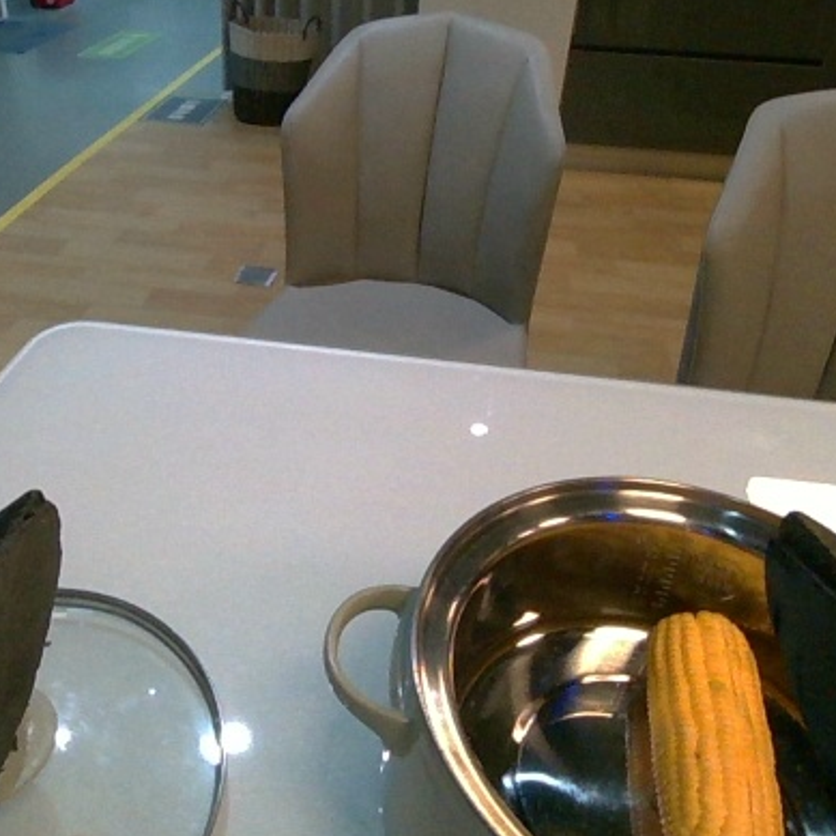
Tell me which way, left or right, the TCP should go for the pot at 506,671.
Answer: right
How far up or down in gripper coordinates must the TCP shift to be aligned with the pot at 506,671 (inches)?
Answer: down 11.1 in
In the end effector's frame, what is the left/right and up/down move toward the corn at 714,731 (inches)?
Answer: right 5.8 in / down 9.4 in
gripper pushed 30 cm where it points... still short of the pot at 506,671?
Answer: no
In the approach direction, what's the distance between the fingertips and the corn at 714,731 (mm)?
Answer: approx. 145 mm
